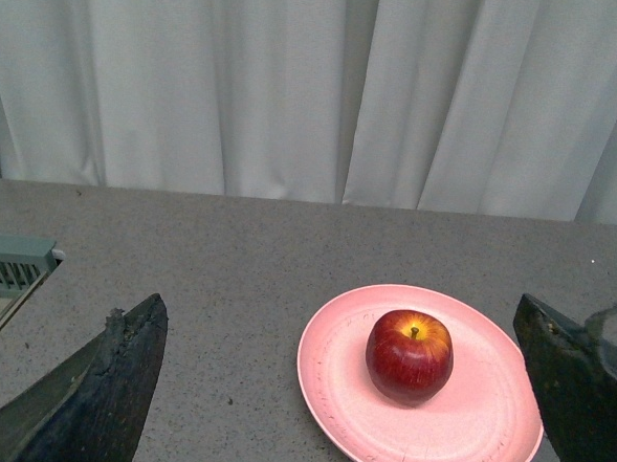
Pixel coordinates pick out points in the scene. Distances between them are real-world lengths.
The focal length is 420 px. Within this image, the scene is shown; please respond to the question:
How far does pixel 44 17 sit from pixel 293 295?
52.3cm

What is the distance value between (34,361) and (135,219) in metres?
0.27

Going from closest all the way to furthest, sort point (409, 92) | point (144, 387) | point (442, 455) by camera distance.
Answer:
point (144, 387), point (442, 455), point (409, 92)

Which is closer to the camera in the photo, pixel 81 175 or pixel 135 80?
pixel 135 80

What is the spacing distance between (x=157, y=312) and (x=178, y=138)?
61.9cm

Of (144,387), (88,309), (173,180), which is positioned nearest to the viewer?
(144,387)

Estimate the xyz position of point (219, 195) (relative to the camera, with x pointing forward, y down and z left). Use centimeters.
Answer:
(70.9, -6.1, 15.2)

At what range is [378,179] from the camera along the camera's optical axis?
2.242ft

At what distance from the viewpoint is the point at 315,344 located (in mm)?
428

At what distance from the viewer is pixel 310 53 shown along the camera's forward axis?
57.9 centimetres

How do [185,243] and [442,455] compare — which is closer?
[442,455]

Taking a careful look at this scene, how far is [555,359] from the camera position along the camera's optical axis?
85 mm

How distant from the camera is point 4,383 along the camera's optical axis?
15.37 inches

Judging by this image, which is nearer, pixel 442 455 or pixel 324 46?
pixel 442 455

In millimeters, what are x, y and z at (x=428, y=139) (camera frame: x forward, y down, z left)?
(650, -141, -186)

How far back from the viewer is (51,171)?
0.70 metres

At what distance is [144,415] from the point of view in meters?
0.09

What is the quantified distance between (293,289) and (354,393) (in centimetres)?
16.3

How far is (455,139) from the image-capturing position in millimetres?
629

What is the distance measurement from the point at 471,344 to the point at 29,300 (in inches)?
20.07

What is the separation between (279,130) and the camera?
0.65m

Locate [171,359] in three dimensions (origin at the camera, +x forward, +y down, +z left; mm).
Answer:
(423, 132, 140)

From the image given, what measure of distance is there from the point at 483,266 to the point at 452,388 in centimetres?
23.5
